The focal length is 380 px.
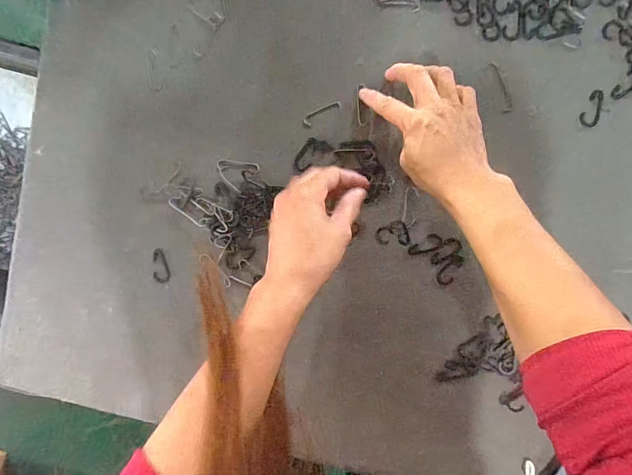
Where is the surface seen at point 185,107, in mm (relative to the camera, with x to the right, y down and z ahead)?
(-135, -134, 391)

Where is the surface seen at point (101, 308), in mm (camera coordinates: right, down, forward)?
(-237, 78, 416)

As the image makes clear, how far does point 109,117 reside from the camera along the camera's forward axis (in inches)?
15.39

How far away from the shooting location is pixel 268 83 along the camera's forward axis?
387 mm

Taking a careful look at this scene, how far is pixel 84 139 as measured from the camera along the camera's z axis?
0.394 m

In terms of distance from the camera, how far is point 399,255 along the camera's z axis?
15.99 inches

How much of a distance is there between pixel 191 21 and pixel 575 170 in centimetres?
42.1

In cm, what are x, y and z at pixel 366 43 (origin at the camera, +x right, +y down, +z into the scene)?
(5.1, -19.4, 37.7)

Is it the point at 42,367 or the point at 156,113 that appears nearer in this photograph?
the point at 156,113

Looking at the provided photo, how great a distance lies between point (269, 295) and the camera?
0.268 metres

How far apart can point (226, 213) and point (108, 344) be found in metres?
0.196

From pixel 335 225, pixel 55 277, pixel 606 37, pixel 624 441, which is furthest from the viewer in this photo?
pixel 55 277

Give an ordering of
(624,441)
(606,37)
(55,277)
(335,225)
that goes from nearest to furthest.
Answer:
(624,441) < (335,225) < (606,37) < (55,277)

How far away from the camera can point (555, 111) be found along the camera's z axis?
1.260 feet

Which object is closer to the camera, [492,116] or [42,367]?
[492,116]

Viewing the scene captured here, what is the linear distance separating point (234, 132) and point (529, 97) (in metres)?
0.303

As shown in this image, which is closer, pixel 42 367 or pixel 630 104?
pixel 630 104

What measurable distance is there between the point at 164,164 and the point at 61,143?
109mm

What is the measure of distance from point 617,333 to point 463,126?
0.612 ft

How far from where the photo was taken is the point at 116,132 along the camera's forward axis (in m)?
0.393

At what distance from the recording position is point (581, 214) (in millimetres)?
401

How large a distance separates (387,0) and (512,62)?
0.139 m

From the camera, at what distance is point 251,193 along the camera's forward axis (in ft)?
1.291
